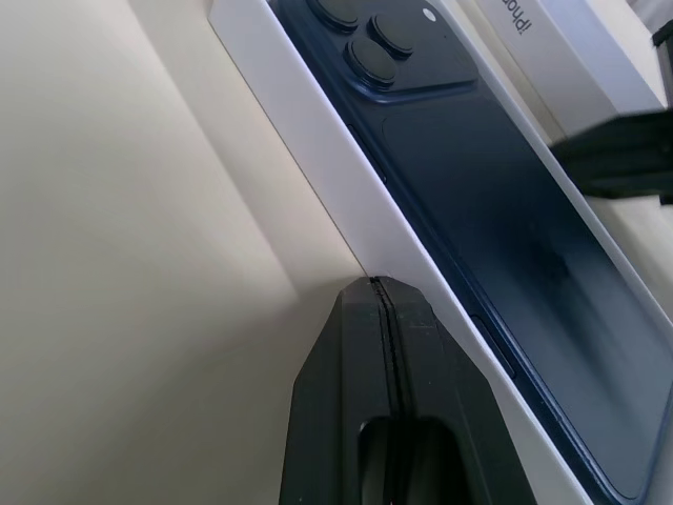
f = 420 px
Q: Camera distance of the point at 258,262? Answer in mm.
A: 93mm.
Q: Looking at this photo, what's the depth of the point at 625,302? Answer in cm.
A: 13.4cm.
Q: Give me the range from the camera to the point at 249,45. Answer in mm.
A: 111mm.
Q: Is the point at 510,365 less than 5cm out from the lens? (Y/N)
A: N.
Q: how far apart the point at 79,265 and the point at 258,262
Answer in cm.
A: 3.4cm.
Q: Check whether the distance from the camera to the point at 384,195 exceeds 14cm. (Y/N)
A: N.
